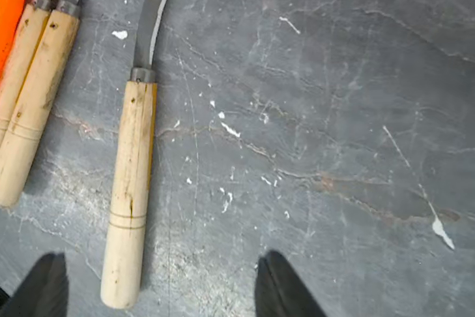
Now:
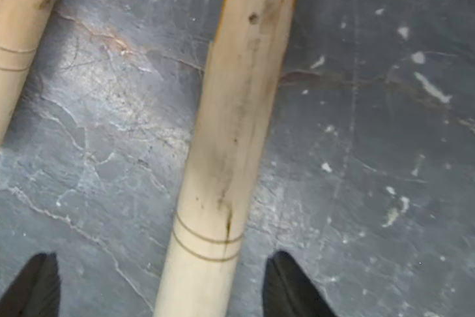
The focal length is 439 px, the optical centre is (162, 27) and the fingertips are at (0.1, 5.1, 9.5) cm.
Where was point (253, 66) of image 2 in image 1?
[135, 122]
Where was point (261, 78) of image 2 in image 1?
[139, 128]
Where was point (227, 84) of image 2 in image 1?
[125, 133]
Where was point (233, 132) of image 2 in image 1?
[129, 156]
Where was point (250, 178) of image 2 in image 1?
[142, 181]
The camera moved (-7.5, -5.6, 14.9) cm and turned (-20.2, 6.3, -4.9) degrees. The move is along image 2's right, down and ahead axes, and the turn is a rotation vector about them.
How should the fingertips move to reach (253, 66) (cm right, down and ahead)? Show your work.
In image 1: (135, 122)
Lens distortion: small
With the camera's turn undone = (135, 122) rotated by (20.2, -6.3, 4.9) degrees = (85, -39)
Shift in x = 85 - 253 = -168 px
Pixels from centre = 85 - 162 = -77 px
Depth = (focal length * move right - pixels from centre * move ahead) / shift = (439 * (-7.5) - (-77) * 14.9) / (-168) = (-3292.5 - (-1147.3)) / (-168) = -2145.2 / (-168) = 12.8 cm
Right of the camera = (x - centre x) * depth / focal length = (253 - 162) * 12.8 / 439 = 2.7 cm
Down from the camera = (y - centre y) * depth / focal length = (66 - 27) * 12.8 / 439 = 1.1 cm
Offset = (right, down, depth) - fingertips = (2.7, 1.1, 12.8) - (0.1, 5.1, 9.5) = (2.6, -4.0, 3.3) cm
If I closed now, would that point be between the fingertips? no
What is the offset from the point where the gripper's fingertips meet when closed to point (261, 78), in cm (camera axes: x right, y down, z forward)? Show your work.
In image 1: (139, 128)
Lens distortion: small
With the camera's turn undone = (139, 128) rotated by (20.2, -6.3, 4.9) degrees = (89, -33)
Shift in x = 89 - 261 = -172 px
Pixels from centre = 89 - 162 = -73 px
Depth = (focal length * move right - pixels from centre * move ahead) / shift = (439 * (-7.5) - (-73) * 14.9) / (-172) = (-3292.5 - (-1087.7)) / (-172) = -2204.8 / (-172) = 12.8 cm
Right of the camera = (x - centre x) * depth / focal length = (261 - 162) * 12.8 / 439 = 2.9 cm
Down from the camera = (y - centre y) * depth / focal length = (78 - 27) * 12.8 / 439 = 1.5 cm
Offset = (right, down, depth) - fingertips = (2.9, 1.5, 12.8) - (0.1, 5.1, 9.5) = (2.8, -3.6, 3.3) cm
If I closed now, would that point be between the fingertips? no
